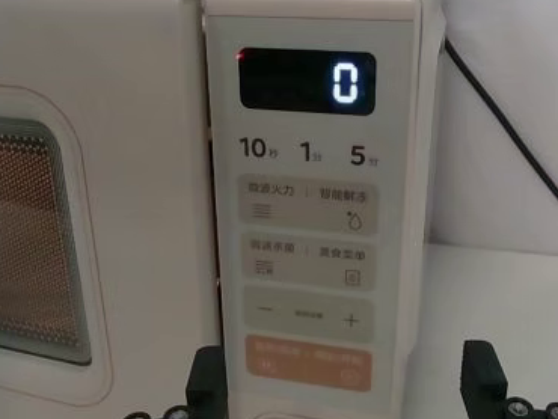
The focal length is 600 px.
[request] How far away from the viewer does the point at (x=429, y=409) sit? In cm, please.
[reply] About 37.3 centimeters.
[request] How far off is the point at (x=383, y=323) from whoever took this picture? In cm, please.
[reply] About 25.4 centimeters.
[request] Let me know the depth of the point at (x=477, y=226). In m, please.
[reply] About 0.550 meters.
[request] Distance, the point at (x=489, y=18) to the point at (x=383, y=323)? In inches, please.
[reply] About 12.4 inches.
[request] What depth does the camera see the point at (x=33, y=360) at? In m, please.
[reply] About 0.323 meters.
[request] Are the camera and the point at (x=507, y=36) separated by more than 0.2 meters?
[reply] Yep.
